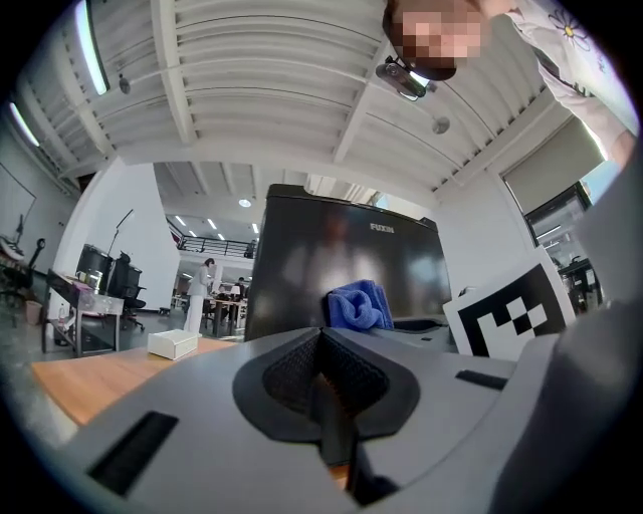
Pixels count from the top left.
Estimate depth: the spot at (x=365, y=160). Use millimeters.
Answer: 1886 mm
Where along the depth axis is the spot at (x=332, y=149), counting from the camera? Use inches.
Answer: 68.8 in
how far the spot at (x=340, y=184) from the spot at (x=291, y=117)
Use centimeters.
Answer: 430.7 cm
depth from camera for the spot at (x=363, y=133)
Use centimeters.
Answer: 151.4 cm
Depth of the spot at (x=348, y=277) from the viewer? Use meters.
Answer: 0.222 m
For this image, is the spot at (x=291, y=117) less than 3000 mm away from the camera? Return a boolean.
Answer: true
